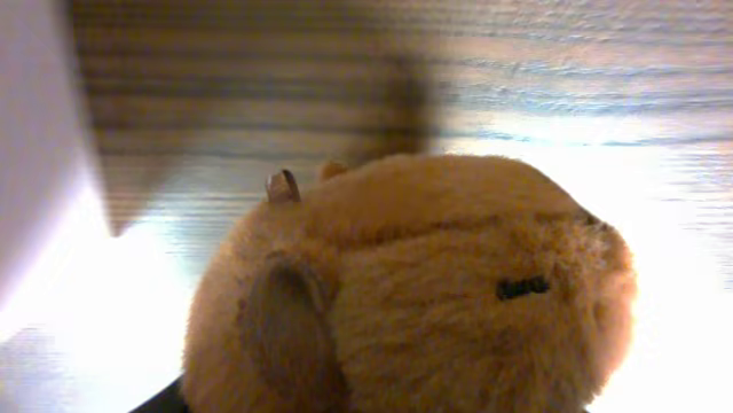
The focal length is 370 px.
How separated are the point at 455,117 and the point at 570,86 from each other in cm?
3.4

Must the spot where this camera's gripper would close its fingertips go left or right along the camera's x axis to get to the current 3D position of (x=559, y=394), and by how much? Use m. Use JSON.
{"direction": "right", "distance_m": 0.029}

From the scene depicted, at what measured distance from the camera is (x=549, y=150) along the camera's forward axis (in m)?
0.116

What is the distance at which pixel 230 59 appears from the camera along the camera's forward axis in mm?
106

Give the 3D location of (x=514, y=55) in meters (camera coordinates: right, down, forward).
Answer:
(0.042, -0.042, 0.104)

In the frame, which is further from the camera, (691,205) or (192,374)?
(691,205)

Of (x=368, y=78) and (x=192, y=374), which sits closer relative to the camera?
(x=192, y=374)

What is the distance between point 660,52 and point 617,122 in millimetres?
20

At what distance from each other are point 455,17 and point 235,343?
95mm

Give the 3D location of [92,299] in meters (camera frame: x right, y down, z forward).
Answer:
(-0.109, 0.038, 0.149)

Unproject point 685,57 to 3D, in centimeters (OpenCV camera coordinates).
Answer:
(9.0, -4.1, 10.3)

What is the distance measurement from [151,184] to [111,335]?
80 millimetres

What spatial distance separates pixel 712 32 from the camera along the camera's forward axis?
0.327 ft

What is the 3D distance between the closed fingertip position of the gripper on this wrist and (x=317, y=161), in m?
0.057

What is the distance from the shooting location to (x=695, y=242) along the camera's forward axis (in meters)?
0.129

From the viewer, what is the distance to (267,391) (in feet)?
0.184

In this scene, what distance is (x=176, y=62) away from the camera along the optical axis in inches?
4.20

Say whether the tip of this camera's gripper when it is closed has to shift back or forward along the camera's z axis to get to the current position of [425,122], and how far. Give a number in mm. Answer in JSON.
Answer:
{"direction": "forward", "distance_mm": 18}

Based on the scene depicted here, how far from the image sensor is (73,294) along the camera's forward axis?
148mm

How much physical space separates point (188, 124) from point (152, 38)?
0.082 feet

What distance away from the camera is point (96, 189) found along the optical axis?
12.6 centimetres

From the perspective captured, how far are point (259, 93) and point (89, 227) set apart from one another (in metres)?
0.083

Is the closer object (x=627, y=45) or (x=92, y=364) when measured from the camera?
(x=627, y=45)

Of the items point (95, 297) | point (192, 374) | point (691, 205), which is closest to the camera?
point (192, 374)

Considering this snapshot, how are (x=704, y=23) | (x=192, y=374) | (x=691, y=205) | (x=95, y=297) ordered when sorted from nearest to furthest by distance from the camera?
(x=192, y=374) < (x=704, y=23) < (x=691, y=205) < (x=95, y=297)

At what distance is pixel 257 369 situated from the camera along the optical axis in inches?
2.24

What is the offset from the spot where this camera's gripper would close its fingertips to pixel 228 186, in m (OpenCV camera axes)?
(-0.045, -0.041, 0.029)
